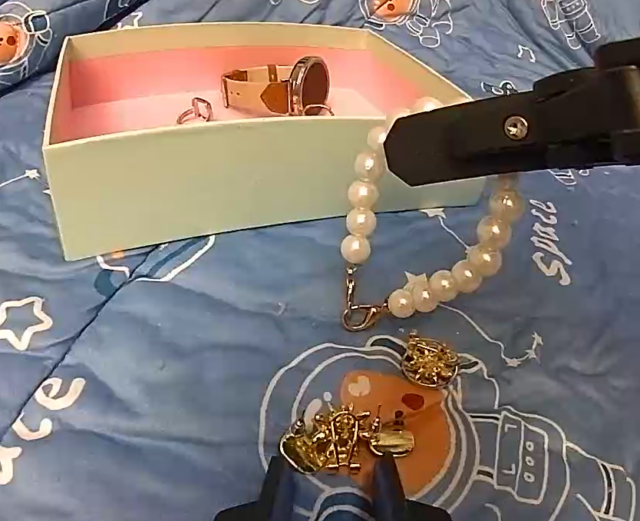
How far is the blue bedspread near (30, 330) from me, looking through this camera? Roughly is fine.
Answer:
Estimated at 13 centimetres.
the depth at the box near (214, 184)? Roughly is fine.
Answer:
About 17 centimetres.
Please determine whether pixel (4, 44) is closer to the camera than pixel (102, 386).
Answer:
no
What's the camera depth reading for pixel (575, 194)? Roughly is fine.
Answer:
Looks like 28 centimetres.
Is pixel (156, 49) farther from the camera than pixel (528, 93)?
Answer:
yes
